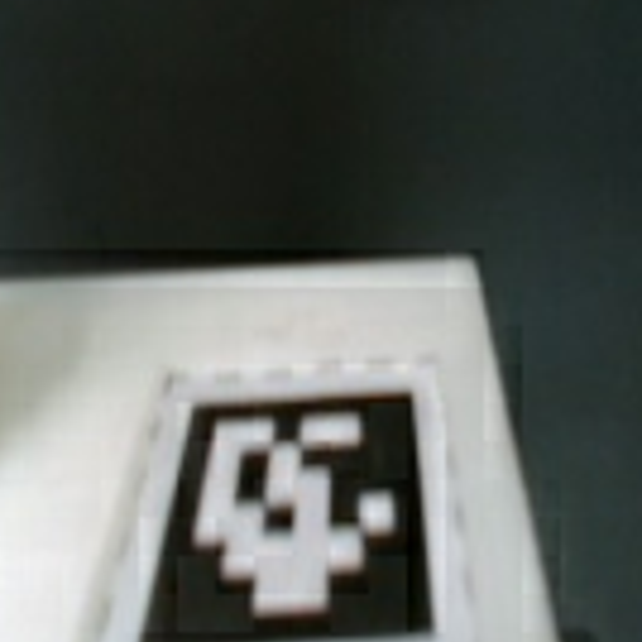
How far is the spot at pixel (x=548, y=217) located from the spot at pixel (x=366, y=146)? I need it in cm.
3.3 cm
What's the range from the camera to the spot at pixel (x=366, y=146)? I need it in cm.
12.8 cm
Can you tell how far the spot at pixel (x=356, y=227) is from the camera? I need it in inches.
5.2 in
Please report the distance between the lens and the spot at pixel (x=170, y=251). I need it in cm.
13.6 cm
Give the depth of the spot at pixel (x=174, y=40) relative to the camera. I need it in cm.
12.6 cm
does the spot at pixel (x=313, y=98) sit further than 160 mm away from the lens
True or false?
False
